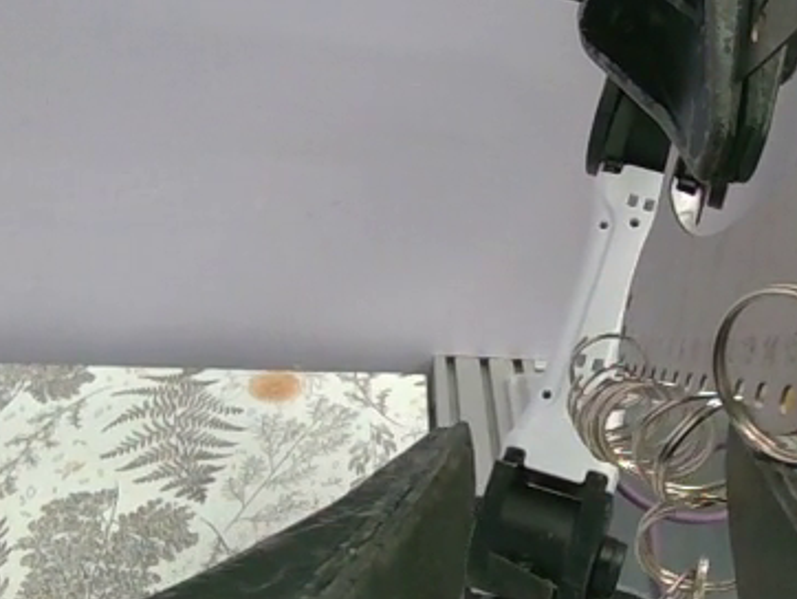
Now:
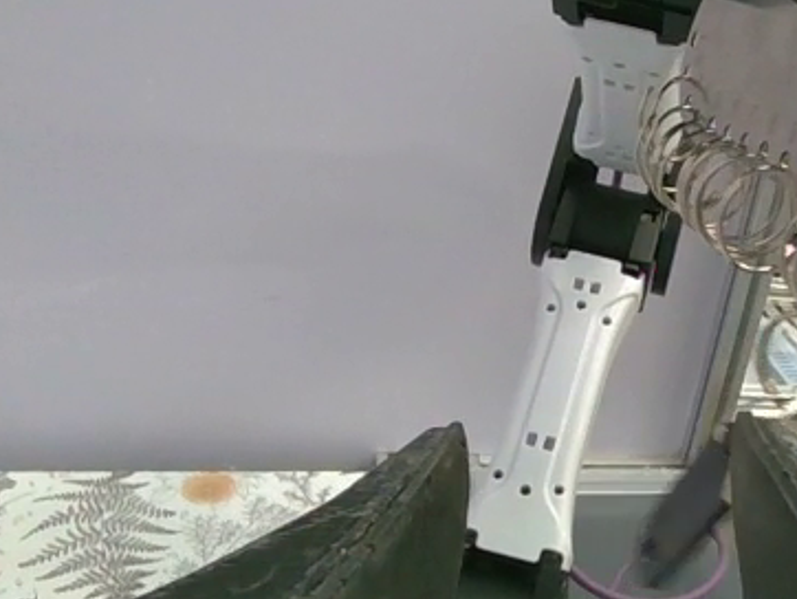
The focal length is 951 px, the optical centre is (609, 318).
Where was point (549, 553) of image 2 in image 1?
[594, 475]
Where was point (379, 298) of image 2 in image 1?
[437, 206]
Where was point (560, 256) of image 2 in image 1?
[614, 170]
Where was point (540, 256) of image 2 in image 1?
[595, 168]
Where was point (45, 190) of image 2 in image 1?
[111, 95]
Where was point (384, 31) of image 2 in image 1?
out of view
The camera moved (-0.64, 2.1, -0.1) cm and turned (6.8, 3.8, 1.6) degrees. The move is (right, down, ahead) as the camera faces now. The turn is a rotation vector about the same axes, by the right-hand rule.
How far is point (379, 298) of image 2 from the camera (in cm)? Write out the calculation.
In image 1: (437, 206)
Lens distortion: small
Corrected for the turn = (437, 206) rotated by (-6.8, -3.8, -1.6) degrees = (371, 324)
Disparity in y = 324 - 298 = 26 px
Pixels from centre = 324 - 318 = 6 px
Depth = (focal length * move down - pixels from centre * move ahead) / disparity = (951 * 2.1 - 6 * (-0.1)) / 26 = (1997.1 - (-0.6)) / 26 = 1997.7 / 26 = 76.8 cm
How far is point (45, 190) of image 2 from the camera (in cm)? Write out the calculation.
In image 1: (111, 95)
Lens distortion: small
Corrected for the turn = (111, 95) rotated by (-6.8, -3.8, -1.6) degrees = (34, 220)
Disparity in y = 220 - 190 = 30 px
Pixels from centre = 220 - 318 = -98 px
Depth = (focal length * move down - pixels from centre * move ahead) / disparity = (951 * 2.1 - (-98) * (-0.1)) / 30 = (1997.1 - 9.8) / 30 = 1987.3 / 30 = 66.2 cm
